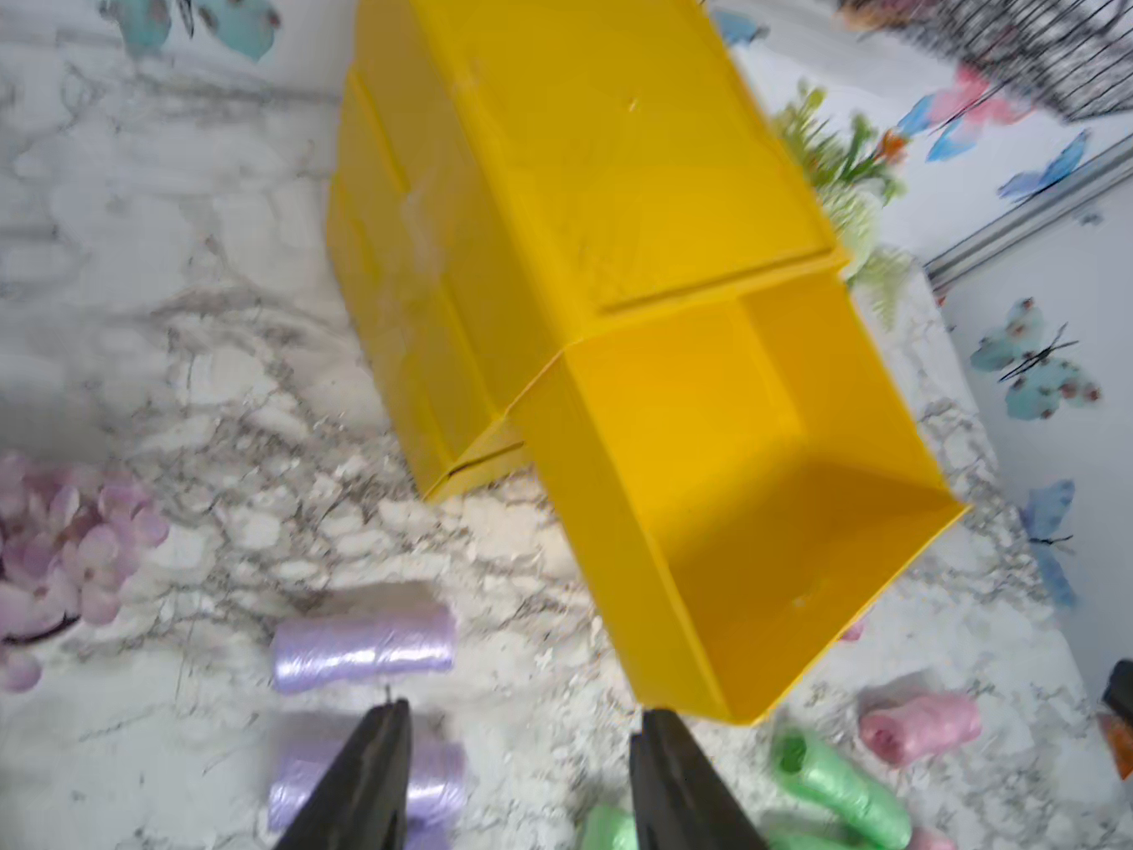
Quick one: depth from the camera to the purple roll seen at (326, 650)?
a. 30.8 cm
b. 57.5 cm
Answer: a
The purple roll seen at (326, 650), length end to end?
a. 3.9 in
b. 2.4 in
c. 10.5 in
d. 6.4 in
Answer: a
